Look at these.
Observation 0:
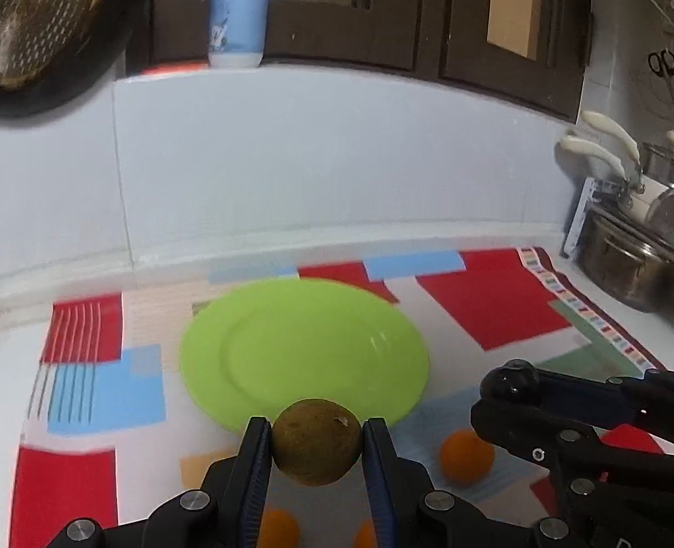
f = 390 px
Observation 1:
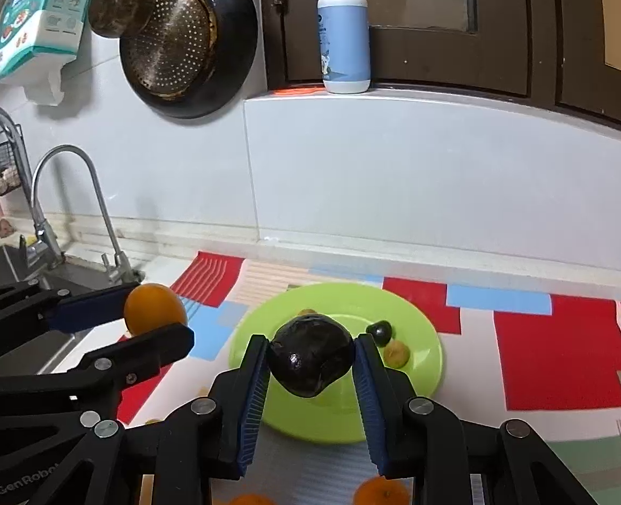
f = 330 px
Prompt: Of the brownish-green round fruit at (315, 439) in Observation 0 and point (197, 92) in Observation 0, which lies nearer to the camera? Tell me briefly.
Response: The brownish-green round fruit at (315, 439) in Observation 0 is closer to the camera.

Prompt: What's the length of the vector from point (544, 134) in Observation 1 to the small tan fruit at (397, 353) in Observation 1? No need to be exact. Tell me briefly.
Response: My estimate is 30 cm.

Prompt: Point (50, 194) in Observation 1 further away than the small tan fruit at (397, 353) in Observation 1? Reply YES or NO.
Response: YES.

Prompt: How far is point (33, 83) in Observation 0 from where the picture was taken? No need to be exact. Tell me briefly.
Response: Close to 23 cm.

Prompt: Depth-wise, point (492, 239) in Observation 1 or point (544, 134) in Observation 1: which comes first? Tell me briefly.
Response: Point (544, 134) in Observation 1 is the nearer one.

